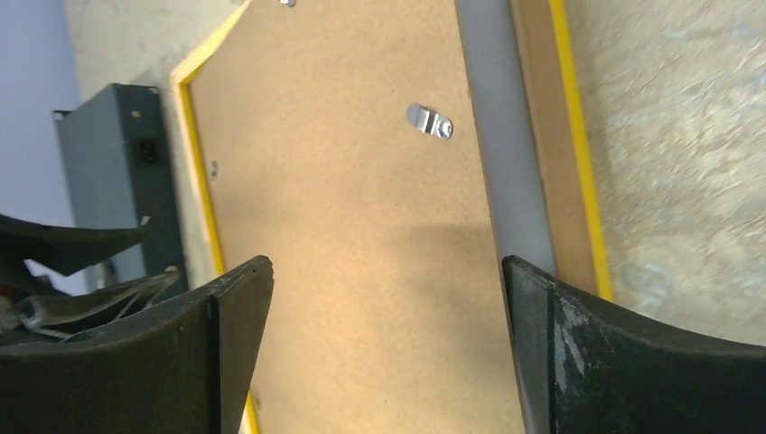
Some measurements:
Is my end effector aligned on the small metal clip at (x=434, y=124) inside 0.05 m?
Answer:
yes
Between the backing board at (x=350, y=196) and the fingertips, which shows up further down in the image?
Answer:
the fingertips
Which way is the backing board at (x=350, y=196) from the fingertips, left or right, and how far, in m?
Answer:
left by 0.021
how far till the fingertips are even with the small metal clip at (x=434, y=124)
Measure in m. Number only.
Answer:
0.058
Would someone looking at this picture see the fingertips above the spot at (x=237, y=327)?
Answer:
yes
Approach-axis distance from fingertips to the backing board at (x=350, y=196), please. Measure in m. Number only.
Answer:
0.067
